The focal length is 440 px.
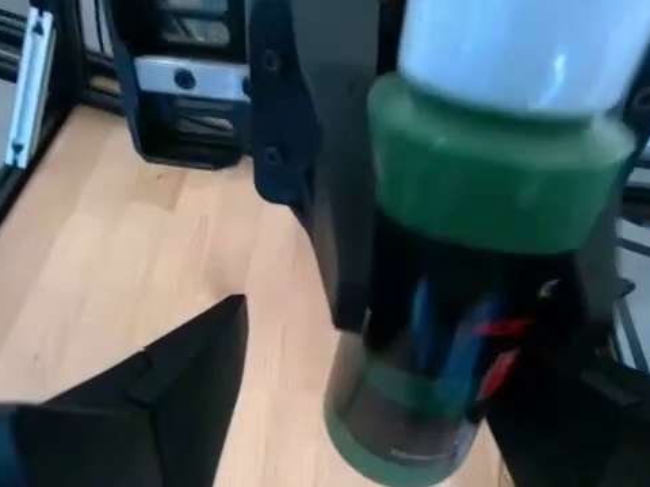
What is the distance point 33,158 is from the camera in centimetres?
45.0

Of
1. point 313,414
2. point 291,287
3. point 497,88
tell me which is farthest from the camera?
point 291,287

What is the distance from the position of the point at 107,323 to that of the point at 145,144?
31.1 centimetres

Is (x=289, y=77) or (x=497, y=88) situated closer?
(x=497, y=88)

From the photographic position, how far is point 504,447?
0.283 ft

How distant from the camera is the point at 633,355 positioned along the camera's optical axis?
184.4cm

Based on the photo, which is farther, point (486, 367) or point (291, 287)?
point (291, 287)

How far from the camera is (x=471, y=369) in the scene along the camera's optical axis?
73 mm

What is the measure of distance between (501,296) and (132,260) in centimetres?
42.8

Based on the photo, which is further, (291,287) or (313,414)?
(291,287)

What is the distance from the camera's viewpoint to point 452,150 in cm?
5.5

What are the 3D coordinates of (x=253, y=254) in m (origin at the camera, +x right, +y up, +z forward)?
(-0.078, -0.012, 0.482)

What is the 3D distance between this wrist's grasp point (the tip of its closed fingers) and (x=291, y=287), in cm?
37.3

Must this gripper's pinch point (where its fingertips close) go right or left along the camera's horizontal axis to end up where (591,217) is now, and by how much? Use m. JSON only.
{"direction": "right", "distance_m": 0.026}

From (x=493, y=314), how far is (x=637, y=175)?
100 mm

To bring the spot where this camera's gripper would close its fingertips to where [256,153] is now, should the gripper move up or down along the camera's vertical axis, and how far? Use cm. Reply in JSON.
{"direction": "up", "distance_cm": 4.2}

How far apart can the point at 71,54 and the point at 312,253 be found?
0.333 m

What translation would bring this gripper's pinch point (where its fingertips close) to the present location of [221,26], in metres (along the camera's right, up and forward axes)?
(-0.039, 0.081, 0.018)

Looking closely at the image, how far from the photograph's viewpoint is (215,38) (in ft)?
0.423

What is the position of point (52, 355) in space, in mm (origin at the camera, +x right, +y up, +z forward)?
(-232, -95, 367)

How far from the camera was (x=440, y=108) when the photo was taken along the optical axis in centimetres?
5.8

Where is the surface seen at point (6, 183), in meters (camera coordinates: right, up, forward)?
(-0.315, 0.060, 0.425)

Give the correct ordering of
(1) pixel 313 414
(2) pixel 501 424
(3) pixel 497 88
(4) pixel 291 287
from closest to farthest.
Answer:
(3) pixel 497 88, (2) pixel 501 424, (1) pixel 313 414, (4) pixel 291 287

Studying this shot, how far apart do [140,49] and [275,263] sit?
370 millimetres

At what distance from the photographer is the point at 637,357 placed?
6.042 ft

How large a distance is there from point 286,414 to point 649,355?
2.049 metres

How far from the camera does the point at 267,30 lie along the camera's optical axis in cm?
10.0
